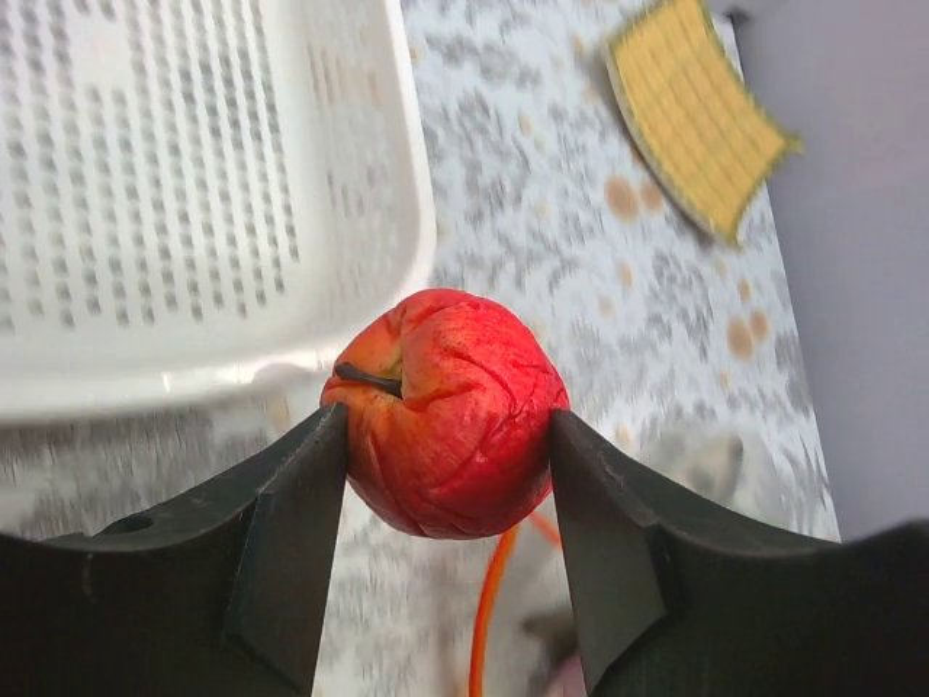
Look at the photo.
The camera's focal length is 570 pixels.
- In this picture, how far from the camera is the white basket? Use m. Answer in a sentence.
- That's 0.289 meters.
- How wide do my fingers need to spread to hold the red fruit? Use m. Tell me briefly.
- Around 0.058 meters, I'd say.
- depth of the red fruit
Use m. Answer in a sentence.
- I'd estimate 0.130 meters.
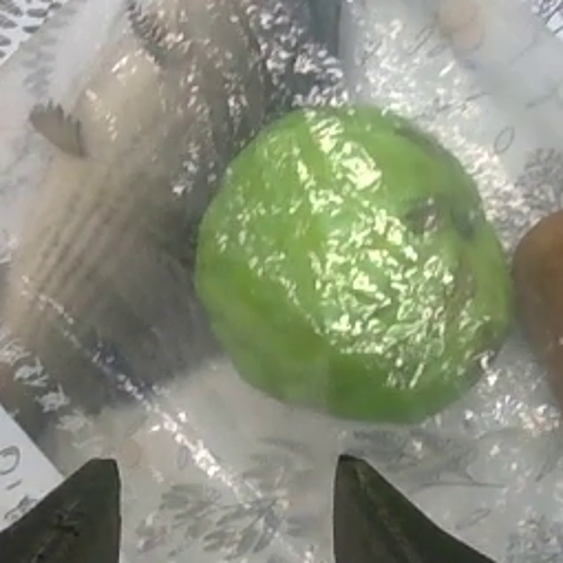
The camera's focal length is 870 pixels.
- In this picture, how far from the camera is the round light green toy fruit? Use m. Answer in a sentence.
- That's 0.182 meters.
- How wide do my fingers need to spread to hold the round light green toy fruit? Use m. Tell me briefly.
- Around 0.070 meters, I'd say.
